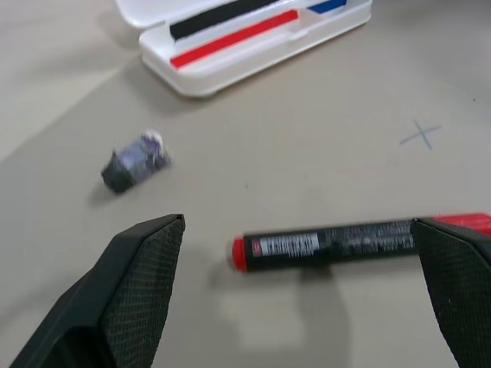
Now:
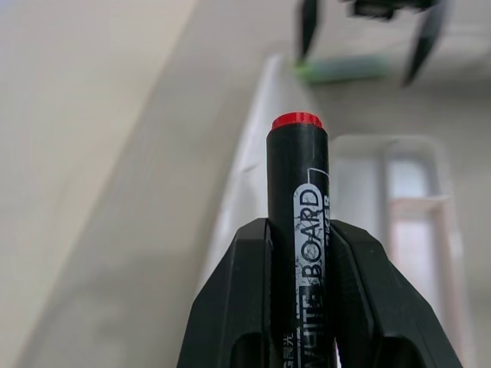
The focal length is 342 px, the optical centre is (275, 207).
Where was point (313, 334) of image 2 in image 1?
moved
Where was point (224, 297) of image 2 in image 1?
on the gripper
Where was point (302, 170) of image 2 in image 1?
moved
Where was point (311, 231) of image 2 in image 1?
moved
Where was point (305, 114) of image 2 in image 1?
moved
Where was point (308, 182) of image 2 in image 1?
moved
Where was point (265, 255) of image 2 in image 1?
on the gripper
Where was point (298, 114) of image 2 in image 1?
moved
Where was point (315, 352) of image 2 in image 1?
moved
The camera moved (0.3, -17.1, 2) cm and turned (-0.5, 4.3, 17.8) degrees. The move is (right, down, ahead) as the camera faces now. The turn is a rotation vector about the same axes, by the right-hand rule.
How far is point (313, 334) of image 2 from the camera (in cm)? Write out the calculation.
Same point in image 1: it moved, so can't triangulate
Estimated depth ~ 7.8 cm
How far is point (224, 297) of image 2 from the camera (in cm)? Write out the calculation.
Same point in image 1: it moves with the camera, so can't triangulate
Estimated depth ~ 6.4 cm
